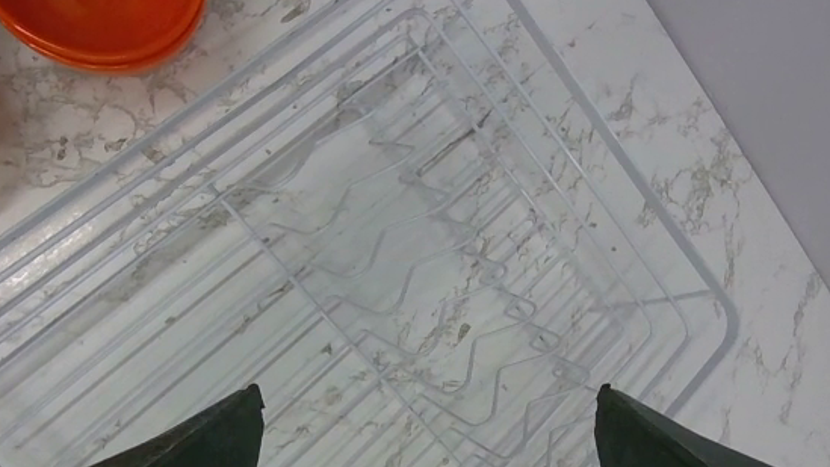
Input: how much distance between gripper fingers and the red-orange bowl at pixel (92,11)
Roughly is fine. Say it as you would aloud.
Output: Thirty-three centimetres.
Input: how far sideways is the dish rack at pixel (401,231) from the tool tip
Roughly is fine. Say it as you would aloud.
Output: Left: two centimetres.
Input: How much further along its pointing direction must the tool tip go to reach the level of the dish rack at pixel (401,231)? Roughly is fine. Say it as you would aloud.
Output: Twenty-five centimetres.
